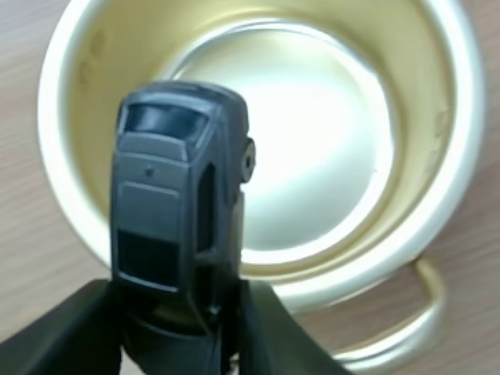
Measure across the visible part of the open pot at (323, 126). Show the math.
Actual size ≈ 16.3 cm
Endpoints: (62, 15), (465, 186)
Apparent size = √((465 - 62)² + (186 - 15)²) = 438 px
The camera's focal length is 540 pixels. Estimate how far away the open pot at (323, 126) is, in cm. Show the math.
Distance = focal length · actual size / apparent size = 540 · 16.3 / 438 = 20.1 cm
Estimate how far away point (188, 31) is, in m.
0.262
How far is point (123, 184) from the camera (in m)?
0.102
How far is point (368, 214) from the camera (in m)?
0.238
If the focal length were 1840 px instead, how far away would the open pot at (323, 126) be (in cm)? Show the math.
Distance = focal length · actual size / apparent size = 1840 · 16.3 / 438 = 68.5 cm
